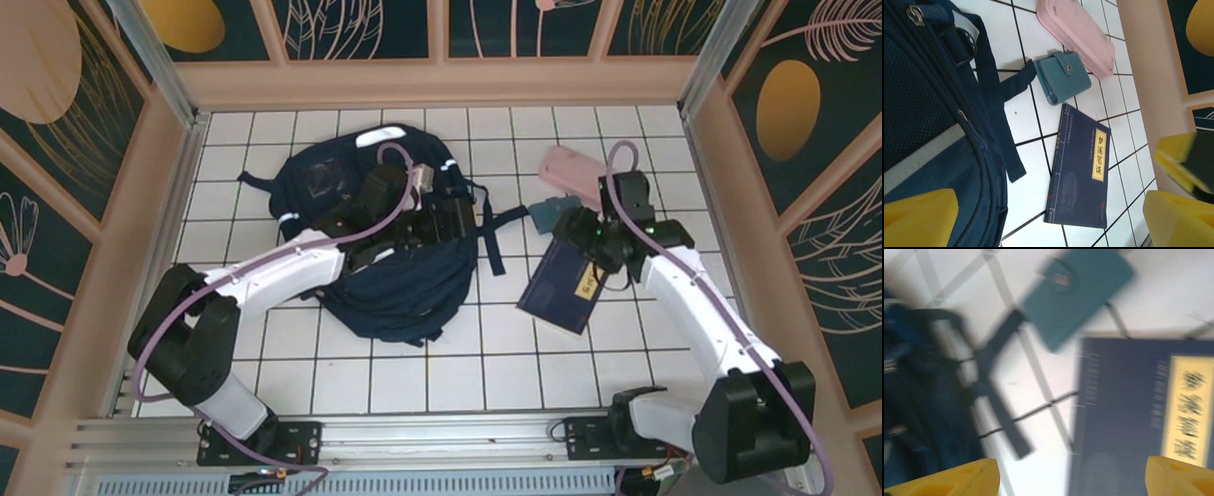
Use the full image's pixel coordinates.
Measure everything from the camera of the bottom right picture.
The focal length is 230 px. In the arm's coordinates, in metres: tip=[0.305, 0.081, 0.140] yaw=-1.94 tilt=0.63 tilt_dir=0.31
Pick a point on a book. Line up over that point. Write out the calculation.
Book: pixel (1141, 429)
Spot straight below the gripper: (1127, 424)
Offset right in the picture ≈ 0.013 m
Offset up in the picture ≈ -0.003 m
Picture right, in the arm's axes = (cos(yaw), sin(yaw)) = (cos(-1.94), sin(-1.94)) = (-0.361, -0.933)
Picture up, in the arm's axes = (-sin(yaw), cos(yaw)) = (0.933, -0.361)
Move = offset right * picture right + offset up * picture up = 0.013 * (-0.361, -0.933) + (-0.003) * (0.933, -0.361) = (-0.007, -0.011) m
Target = tip + move = (0.305, 0.081) + (-0.007, -0.011) = (0.298, 0.070) m
Length of the move = sqrt((-0.007)^2 + (-0.011)^2) = 0.013 m
Lined up before moving (within 0.02 m)? 0.013 < 0.02, so yes
